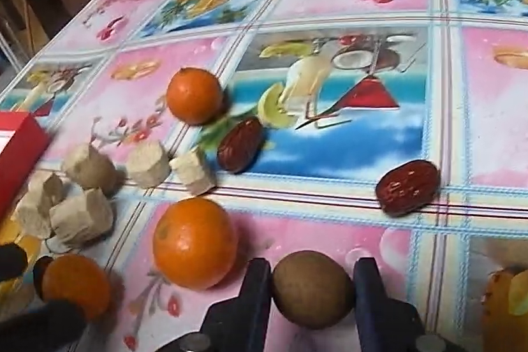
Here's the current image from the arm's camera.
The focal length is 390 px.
To pick up the wrinkled dark red date at [410, 185], how wide is it across (cm)? Format: JSON -> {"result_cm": 1.8}
The wrinkled dark red date at [410, 185] — how long is it (cm)? Format: JSON -> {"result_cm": 2.6}
How far does the wrinkled dark red date at [410, 185] lie from the point of view of this shot (cm)? Format: JSON -> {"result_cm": 14.6}
Find the depth of the kiwi at [312, 288]. Answer in cm. Format: JSON -> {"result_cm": 11.0}
Let me check the distance from the kiwi at [312, 288] to the wrinkled dark red date at [410, 185]. Answer in cm. Format: JSON -> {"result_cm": 6.0}
